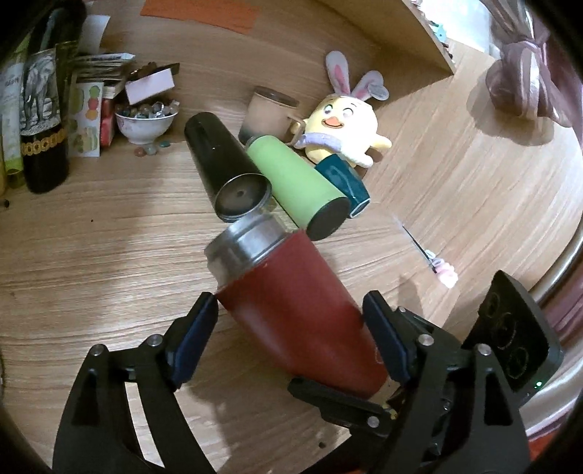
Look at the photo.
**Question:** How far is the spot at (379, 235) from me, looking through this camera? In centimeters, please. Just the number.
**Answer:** 35.9

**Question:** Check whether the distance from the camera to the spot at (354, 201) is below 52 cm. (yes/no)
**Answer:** yes

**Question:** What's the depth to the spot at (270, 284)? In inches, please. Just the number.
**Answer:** 3.8

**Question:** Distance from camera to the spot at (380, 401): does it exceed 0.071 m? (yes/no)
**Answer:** yes

